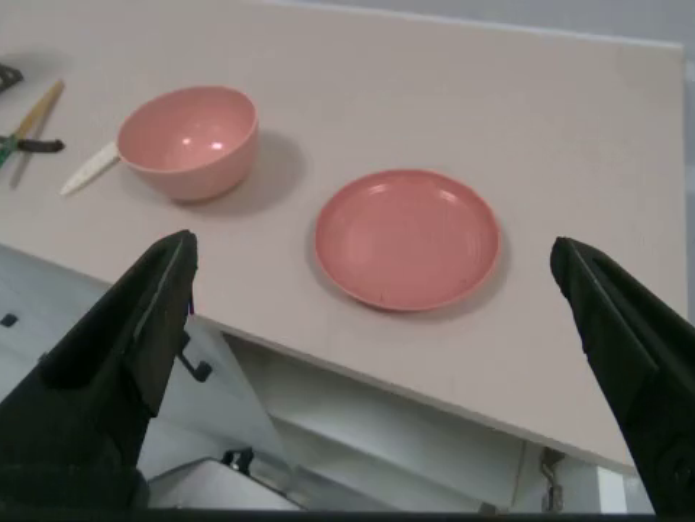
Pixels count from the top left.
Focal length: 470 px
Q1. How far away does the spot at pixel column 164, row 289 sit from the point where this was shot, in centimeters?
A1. 10.1 cm

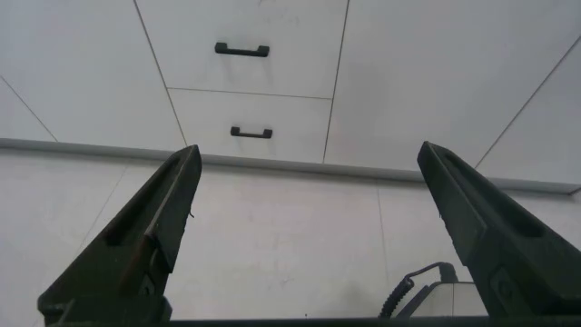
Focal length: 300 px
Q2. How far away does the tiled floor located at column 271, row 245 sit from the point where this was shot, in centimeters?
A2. 76.4 cm

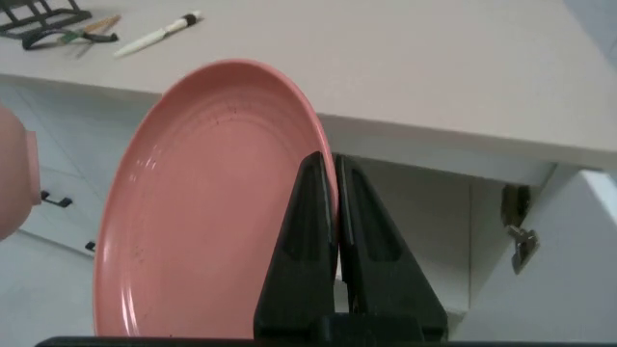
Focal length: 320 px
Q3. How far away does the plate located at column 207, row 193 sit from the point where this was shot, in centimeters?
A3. 17.5 cm

